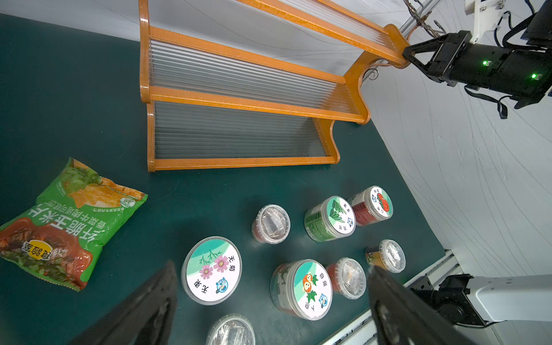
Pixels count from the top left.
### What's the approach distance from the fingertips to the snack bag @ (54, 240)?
Around 0.122 meters forward.

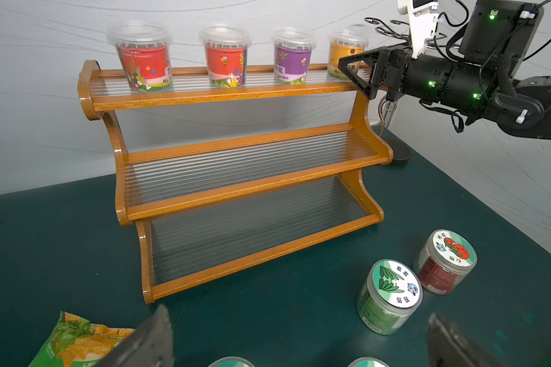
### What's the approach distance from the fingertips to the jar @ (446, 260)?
Around 0.283 meters forward.

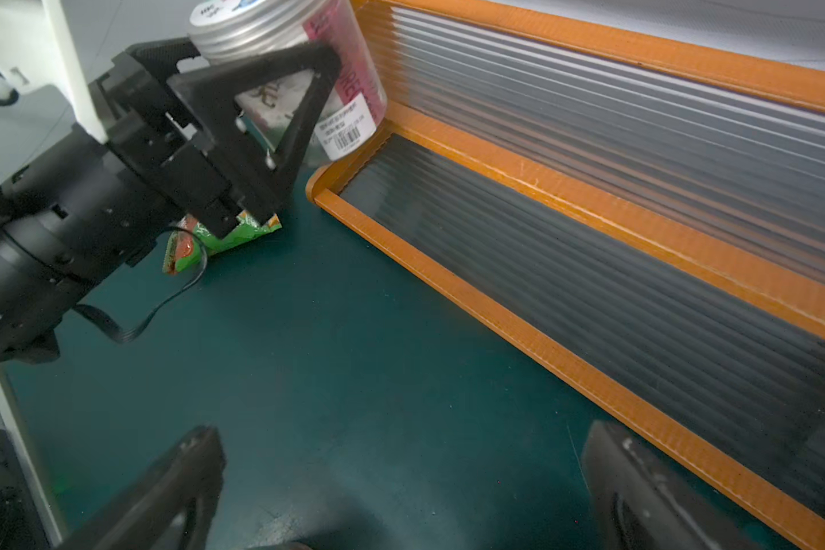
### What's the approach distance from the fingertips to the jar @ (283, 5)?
Around 0.152 meters forward.

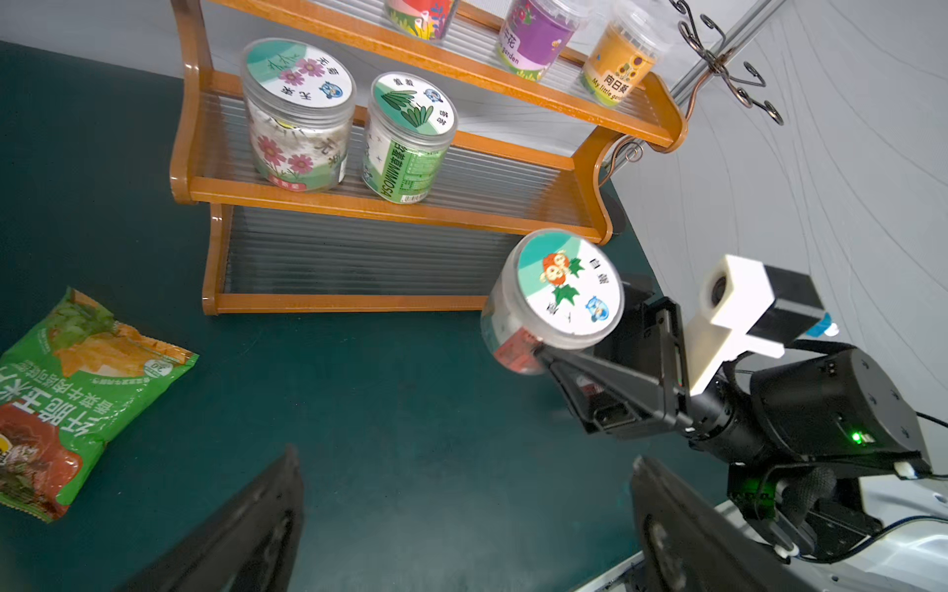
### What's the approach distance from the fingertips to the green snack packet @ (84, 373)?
Around 0.159 meters forward.

